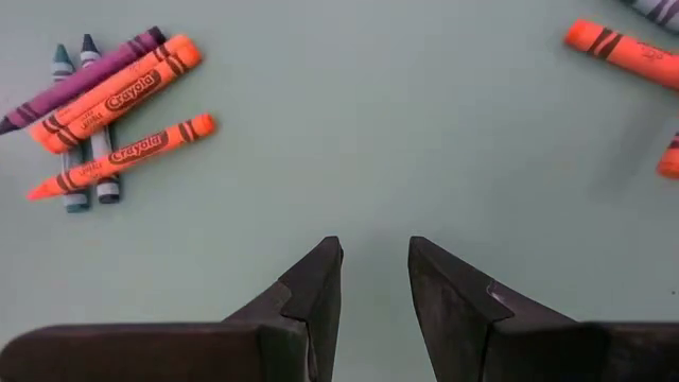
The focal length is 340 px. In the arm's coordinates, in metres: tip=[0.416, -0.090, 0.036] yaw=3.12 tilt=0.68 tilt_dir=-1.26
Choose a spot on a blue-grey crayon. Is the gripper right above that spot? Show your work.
Blue-grey crayon: pixel (100, 139)
Going straight down, the gripper lands at: (385, 260)
Offset right in the image ≈ -0.132 m
Offset up in the image ≈ 0.058 m
Image right, in the arm's axes = (cos(yaw), sin(yaw)) = (cos(3.12), sin(3.12)) = (-1.000, 0.022)
Image up, in the arm's axes = (-sin(yaw), cos(yaw)) = (-0.022, -1.000)
Move = offset right * image right + offset up * image up = -0.132 * (-1.000, 0.022) + 0.058 * (-0.022, -1.000) = (0.131, -0.061) m
New position = tip + move = (0.416, -0.090) + (0.131, -0.061) = (0.547, -0.151) m
Distance to move = sqrt(0.131^2 + (-0.061)^2) = 0.145 m
Lined up (within 0.02 m)? 0.145 >= 0.02, so no
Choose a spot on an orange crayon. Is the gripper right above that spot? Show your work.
Orange crayon: pixel (183, 133)
Going straight down, the gripper lands at: (385, 260)
Offset right in the image ≈ -0.086 m
Offset up in the image ≈ 0.056 m
Image right, in the arm's axes = (cos(yaw), sin(yaw)) = (cos(3.12), sin(3.12)) = (-1.000, 0.022)
Image up, in the arm's axes = (-sin(yaw), cos(yaw)) = (-0.022, -1.000)
Move = offset right * image right + offset up * image up = -0.086 * (-1.000, 0.022) + 0.056 * (-0.022, -1.000) = (0.085, -0.058) m
New position = tip + move = (0.416, -0.090) + (0.085, -0.058) = (0.501, -0.148) m
Distance to move = sqrt(0.085^2 + (-0.058)^2) = 0.103 m
Lined up (within 0.02 m)? 0.103 >= 0.02, so no
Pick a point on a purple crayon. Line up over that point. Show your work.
Purple crayon: pixel (67, 89)
Going straight down, the gripper lands at: (385, 260)
Offset right in the image ≈ -0.146 m
Offset up in the image ≈ 0.081 m
Image right, in the arm's axes = (cos(yaw), sin(yaw)) = (cos(3.12), sin(3.12)) = (-1.000, 0.022)
Image up, in the arm's axes = (-sin(yaw), cos(yaw)) = (-0.022, -1.000)
Move = offset right * image right + offset up * image up = -0.146 * (-1.000, 0.022) + 0.081 * (-0.022, -1.000) = (0.144, -0.084) m
New position = tip + move = (0.416, -0.090) + (0.144, -0.084) = (0.560, -0.174) m
Distance to move = sqrt(0.144^2 + (-0.084)^2) = 0.167 m
Already lined up (within 0.02 m)? 0.167 >= 0.02, so no
